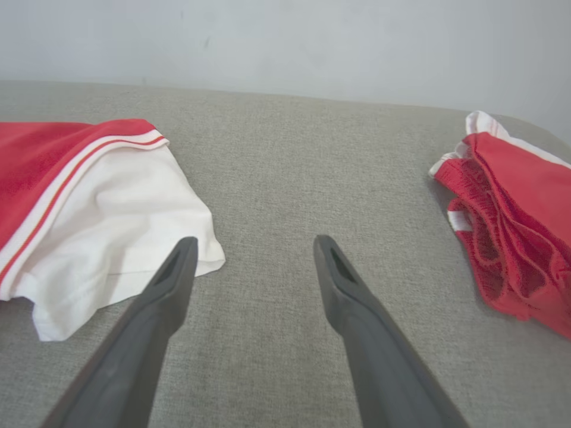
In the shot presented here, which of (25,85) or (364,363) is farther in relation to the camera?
(25,85)

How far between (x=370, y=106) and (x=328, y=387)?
0.30 metres

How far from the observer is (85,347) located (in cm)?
14.8

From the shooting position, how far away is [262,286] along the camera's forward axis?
0.18 metres

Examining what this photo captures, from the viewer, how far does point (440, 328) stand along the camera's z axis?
0.18 metres

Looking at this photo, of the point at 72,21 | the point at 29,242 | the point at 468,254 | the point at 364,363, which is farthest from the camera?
the point at 72,21

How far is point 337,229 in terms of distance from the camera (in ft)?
0.70

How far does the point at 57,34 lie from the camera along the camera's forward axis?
43.9cm

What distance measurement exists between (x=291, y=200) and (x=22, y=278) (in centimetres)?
17.0

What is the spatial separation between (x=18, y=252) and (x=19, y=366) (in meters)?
0.06

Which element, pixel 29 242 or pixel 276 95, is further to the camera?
pixel 276 95

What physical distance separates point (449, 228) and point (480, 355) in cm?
9.1

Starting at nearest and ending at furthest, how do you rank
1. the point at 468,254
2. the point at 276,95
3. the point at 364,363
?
1. the point at 364,363
2. the point at 468,254
3. the point at 276,95

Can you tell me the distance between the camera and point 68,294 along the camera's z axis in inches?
5.68

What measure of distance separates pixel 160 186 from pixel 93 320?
0.09 metres

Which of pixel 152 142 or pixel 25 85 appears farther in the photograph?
pixel 25 85

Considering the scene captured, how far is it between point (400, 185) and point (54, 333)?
0.26 meters

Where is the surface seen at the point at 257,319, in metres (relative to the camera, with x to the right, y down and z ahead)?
(-0.017, 0.062, 0.167)

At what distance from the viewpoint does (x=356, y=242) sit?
0.21m

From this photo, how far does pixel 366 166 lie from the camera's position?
263 millimetres

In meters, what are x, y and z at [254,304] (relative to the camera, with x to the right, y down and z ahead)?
(-0.019, 0.054, 0.172)

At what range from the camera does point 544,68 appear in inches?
17.97

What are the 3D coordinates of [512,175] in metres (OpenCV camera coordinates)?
(0.146, -0.025, 0.198)
